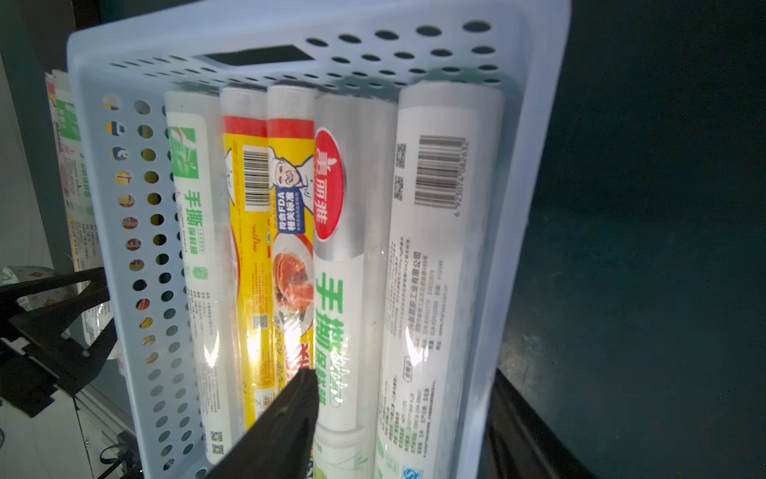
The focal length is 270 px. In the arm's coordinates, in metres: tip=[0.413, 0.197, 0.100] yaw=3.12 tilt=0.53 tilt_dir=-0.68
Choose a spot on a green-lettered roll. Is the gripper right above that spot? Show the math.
Green-lettered roll: pixel (344, 311)
Spot straight below the gripper: (428, 341)
Offset right in the image ~ -0.048 m
Offset up in the image ~ 0.004 m
Image right, in the arm's axes = (cos(yaw), sin(yaw)) = (cos(3.12), sin(3.12)) = (-1.000, 0.022)
Image up, in the arm's axes = (-sin(yaw), cos(yaw)) = (-0.022, -1.000)
Move = offset right * image right + offset up * image up = -0.048 * (-1.000, 0.022) + 0.004 * (-0.022, -1.000) = (0.048, -0.005) m
New position = tip + move = (0.413, 0.197) + (0.048, -0.005) = (0.461, 0.192) m
Length of the move = sqrt(0.048**2 + (-0.005)**2) = 0.048 m
Lined up (within 0.02 m)? 0.048 >= 0.02, so no
